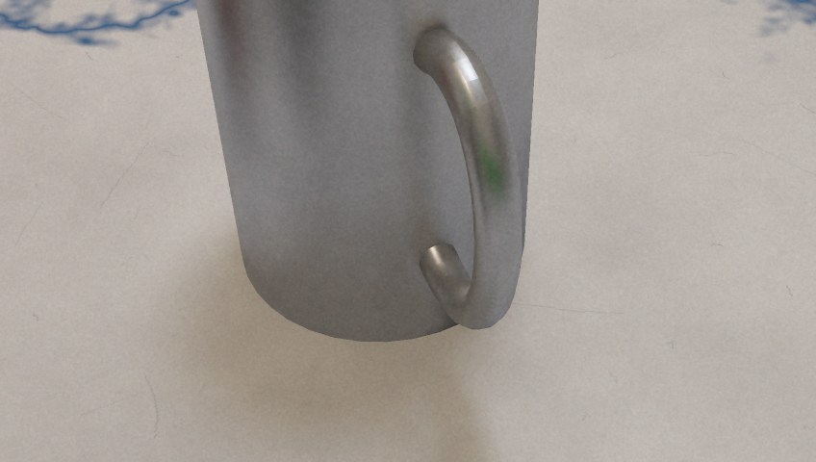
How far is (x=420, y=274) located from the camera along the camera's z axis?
274 mm

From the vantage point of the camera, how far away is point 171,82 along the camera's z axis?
0.376 m

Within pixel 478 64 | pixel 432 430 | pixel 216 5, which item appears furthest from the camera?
pixel 432 430

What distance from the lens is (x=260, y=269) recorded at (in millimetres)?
292

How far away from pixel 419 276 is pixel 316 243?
0.027 m

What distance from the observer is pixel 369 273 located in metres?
0.272

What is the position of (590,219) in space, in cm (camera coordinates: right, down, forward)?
(5.3, -0.3, 32.1)

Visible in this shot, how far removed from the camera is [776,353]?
282mm

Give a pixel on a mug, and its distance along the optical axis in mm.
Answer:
(376, 156), 246 mm

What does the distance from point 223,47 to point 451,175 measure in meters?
0.059

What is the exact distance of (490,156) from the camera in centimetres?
21.3

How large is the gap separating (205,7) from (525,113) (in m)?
0.080

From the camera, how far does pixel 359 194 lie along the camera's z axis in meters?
0.254

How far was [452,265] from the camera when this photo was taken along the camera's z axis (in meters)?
0.266

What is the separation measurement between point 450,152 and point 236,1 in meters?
0.058

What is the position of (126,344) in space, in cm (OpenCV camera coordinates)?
(-7.4, 3.0, 29.1)

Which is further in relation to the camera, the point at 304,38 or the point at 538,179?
the point at 538,179

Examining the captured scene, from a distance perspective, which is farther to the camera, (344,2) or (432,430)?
(432,430)
